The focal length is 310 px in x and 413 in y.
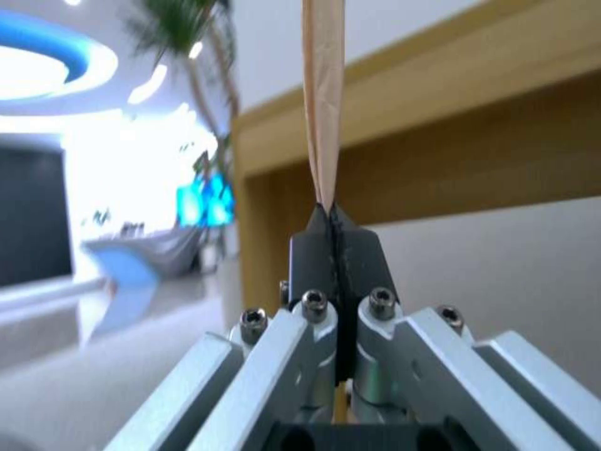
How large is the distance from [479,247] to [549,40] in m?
0.689

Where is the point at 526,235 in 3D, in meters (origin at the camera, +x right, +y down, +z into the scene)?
(0.650, 0.026, 0.863)

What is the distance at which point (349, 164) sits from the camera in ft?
2.886

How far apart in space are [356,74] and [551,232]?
73.8cm

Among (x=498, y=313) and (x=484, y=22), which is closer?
(x=484, y=22)

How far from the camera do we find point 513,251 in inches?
34.72

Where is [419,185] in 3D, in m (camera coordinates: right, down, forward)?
(0.313, -0.074, 0.795)

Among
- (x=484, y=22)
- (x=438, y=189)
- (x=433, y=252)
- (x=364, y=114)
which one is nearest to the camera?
(x=484, y=22)

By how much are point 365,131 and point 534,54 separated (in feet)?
0.738

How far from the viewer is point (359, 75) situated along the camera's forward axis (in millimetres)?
458

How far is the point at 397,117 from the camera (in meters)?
0.461

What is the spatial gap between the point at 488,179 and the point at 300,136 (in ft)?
1.515

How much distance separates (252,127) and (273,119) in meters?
0.050

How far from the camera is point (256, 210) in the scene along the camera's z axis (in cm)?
62.8

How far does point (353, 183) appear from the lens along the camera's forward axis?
885 millimetres

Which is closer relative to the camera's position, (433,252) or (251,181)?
(251,181)

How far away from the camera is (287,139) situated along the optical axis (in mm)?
564

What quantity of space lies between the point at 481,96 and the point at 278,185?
414 mm

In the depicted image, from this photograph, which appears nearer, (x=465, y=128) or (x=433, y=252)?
(x=465, y=128)

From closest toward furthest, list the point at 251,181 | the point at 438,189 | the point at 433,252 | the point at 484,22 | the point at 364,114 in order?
1. the point at 484,22
2. the point at 364,114
3. the point at 251,181
4. the point at 438,189
5. the point at 433,252

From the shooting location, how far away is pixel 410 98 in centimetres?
44.1

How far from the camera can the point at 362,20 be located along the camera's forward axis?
1094mm

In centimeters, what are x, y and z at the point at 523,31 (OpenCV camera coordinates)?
(25.3, -16.3, 34.1)
